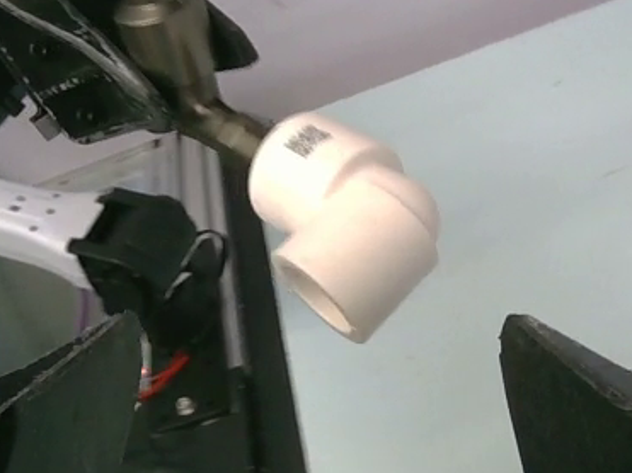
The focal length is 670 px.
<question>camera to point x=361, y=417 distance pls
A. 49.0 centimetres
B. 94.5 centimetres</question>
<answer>A</answer>
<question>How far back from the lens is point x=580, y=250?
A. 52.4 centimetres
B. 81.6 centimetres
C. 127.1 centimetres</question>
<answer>A</answer>
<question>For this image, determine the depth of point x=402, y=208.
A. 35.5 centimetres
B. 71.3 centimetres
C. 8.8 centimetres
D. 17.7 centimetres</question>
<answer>D</answer>
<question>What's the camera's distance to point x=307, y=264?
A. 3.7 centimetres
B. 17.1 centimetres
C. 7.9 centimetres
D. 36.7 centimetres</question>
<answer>B</answer>
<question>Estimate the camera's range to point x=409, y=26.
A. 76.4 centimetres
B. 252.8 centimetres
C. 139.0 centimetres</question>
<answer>A</answer>
